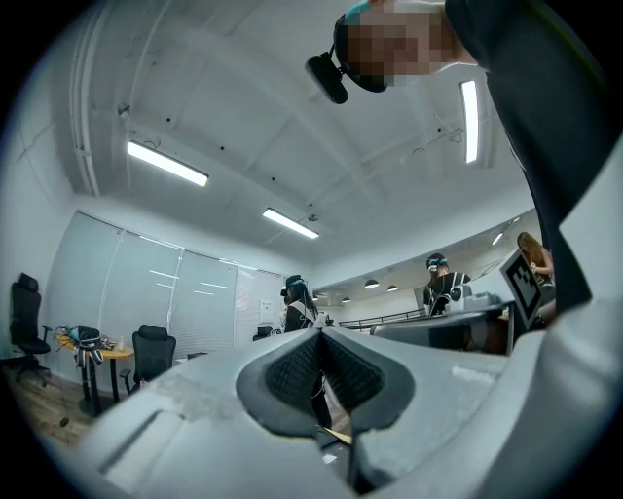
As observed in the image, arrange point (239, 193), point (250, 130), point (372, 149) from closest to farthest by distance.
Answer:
point (250, 130), point (372, 149), point (239, 193)

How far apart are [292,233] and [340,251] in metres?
1.37

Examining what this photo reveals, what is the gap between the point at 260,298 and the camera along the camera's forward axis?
8.897ft

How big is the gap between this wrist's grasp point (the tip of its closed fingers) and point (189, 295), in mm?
2633

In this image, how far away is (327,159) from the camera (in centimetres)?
228.5

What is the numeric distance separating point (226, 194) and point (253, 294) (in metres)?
2.02

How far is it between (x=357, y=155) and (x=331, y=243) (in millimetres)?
2294

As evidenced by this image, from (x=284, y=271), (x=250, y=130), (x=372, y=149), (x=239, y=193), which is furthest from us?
(x=284, y=271)

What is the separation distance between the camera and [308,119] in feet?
5.31

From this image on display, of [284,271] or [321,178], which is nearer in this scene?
[321,178]

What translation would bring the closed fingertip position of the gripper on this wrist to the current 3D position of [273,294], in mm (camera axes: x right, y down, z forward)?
(-896, 827, 2853)

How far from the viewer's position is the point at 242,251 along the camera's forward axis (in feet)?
9.18

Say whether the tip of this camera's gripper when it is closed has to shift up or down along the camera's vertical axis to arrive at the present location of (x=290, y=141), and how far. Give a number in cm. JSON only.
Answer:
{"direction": "up", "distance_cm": 178.3}

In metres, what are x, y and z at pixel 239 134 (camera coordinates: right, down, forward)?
(-1.119, -1.771, 1.688)

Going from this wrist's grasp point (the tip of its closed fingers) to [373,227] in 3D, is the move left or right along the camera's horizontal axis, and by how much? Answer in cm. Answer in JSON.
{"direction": "right", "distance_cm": 135.4}

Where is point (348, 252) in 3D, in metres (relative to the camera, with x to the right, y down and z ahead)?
(0.808, -0.003, 3.575)

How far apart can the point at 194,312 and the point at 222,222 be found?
1.74m

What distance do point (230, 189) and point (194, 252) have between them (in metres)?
1.32

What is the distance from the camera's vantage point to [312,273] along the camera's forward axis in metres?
4.13

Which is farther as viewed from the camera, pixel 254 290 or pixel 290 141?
pixel 254 290

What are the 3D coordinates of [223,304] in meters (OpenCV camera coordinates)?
(-1.537, 0.863, 2.154)

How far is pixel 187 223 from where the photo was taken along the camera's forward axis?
2.09 metres

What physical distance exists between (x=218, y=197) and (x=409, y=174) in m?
3.91

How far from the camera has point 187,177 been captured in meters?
1.33

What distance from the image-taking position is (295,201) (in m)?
2.91

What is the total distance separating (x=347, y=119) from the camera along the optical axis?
1683 mm
